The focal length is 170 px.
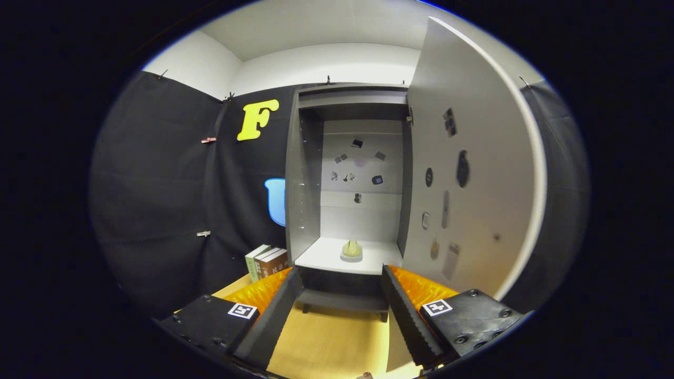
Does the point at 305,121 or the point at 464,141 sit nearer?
the point at 464,141

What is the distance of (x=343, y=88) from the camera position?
44.8 centimetres

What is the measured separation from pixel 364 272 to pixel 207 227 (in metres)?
1.108

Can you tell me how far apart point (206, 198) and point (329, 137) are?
96.8 cm

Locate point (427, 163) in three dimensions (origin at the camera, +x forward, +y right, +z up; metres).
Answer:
(0.310, 0.174, 0.075)

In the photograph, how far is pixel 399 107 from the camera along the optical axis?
1.542 ft

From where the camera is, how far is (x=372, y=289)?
585 mm

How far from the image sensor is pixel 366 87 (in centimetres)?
42.9

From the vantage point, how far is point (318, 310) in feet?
1.853

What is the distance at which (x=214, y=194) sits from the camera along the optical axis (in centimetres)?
96.4

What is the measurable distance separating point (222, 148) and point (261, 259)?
36.15 inches

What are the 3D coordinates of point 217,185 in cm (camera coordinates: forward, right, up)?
(97.6, -85.5, 9.1)

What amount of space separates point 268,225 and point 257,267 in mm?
425

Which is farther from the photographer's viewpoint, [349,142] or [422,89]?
[349,142]

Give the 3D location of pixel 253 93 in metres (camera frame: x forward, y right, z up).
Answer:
(0.941, -0.651, 0.875)

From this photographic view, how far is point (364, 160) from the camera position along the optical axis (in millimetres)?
730

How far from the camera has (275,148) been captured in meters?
0.925

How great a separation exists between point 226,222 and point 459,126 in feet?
4.184

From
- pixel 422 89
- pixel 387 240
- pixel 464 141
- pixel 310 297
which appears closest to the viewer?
pixel 464 141

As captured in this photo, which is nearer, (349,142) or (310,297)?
(310,297)

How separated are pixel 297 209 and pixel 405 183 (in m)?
0.413

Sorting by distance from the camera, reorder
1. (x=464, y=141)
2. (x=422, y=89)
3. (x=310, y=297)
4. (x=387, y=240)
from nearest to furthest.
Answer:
(x=464, y=141) → (x=422, y=89) → (x=310, y=297) → (x=387, y=240)

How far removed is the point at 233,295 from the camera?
84 millimetres
